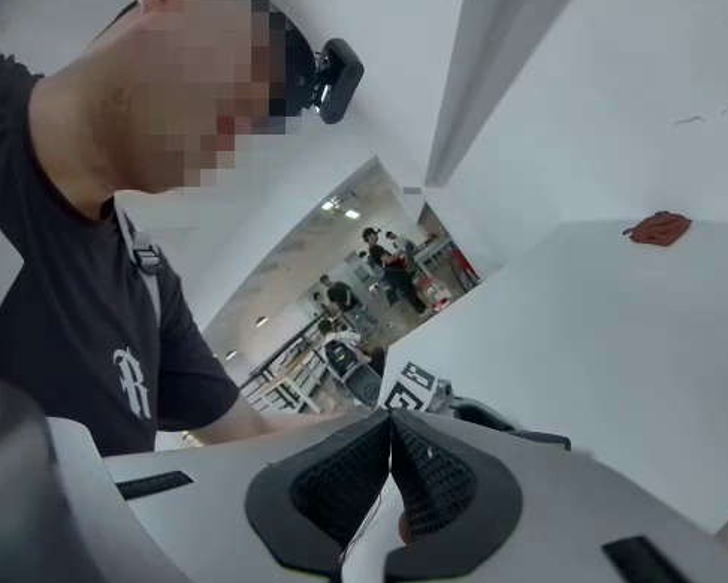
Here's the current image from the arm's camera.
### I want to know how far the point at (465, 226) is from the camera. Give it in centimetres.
213.4

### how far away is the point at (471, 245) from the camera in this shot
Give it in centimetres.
216.6

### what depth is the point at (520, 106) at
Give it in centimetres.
49.0

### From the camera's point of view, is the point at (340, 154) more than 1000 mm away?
Yes

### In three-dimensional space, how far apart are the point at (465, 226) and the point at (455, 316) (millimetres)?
1657

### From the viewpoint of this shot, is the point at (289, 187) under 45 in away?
No

